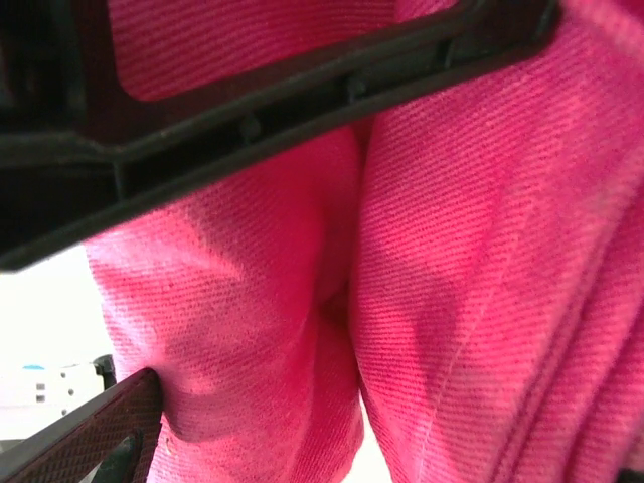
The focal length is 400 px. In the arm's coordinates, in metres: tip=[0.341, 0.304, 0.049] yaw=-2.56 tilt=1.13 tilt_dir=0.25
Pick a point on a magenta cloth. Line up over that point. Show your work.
Magenta cloth: at (437, 261)
Where the gripper would land: (363, 379)
Offset right in the image ≈ 0.022 m
Offset up in the image ≈ 0.033 m
Image right, in the arm's axes = (cos(yaw), sin(yaw)) = (cos(-2.56), sin(-2.56)) = (-0.836, -0.549)
Image up, in the arm's axes = (-sin(yaw), cos(yaw)) = (0.549, -0.836)
Move = offset right · image right + offset up · image up = 0.022 · (-0.836, -0.549) + 0.033 · (0.549, -0.836) = (0.000, -0.040) m
New position = tip + move = (0.341, 0.304) + (0.000, -0.040) = (0.341, 0.264) m
Distance to move = √(0.000² + (-0.040)²) = 0.040 m
Lined up already (within 0.02 m)? 0.040 ≥ 0.02, so no
